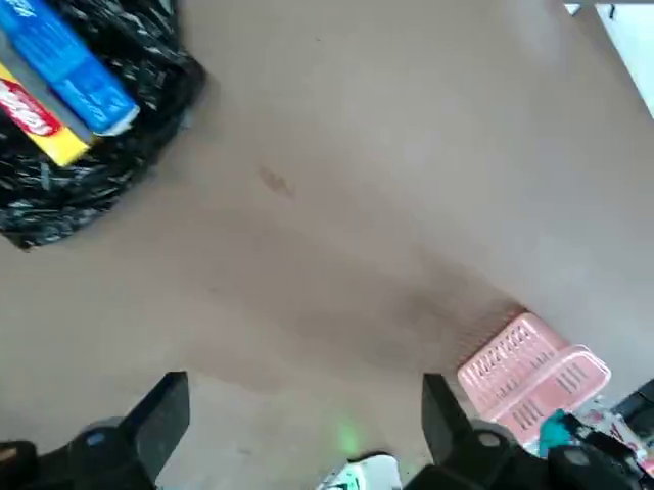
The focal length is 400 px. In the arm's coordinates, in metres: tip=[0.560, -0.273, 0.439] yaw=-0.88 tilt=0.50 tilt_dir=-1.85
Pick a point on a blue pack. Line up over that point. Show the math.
Blue pack: at (46, 43)
Going straight down, the gripper lands at: (227, 126)
Offset right in the picture: about -0.160 m
Offset up in the picture: about 0.104 m
Picture right, in the arm's axes = (cos(yaw), sin(yaw)) = (cos(-0.88), sin(-0.88)) = (0.637, -0.771)
Picture up, in the arm's axes = (-sin(yaw), cos(yaw)) = (0.771, 0.637)
Move = offset right * picture right + offset up * picture up = -0.160 * (0.637, -0.771) + 0.104 * (0.771, 0.637) = (-0.022, 0.190) m
Goal = tip + move = (0.560, -0.273) + (-0.022, 0.190) = (0.538, -0.083) m
Distance to move = sqrt((-0.022)^2 + 0.190^2) = 0.191 m
Lined up before moving (within 0.02 m)? 0.191 >= 0.02, so no
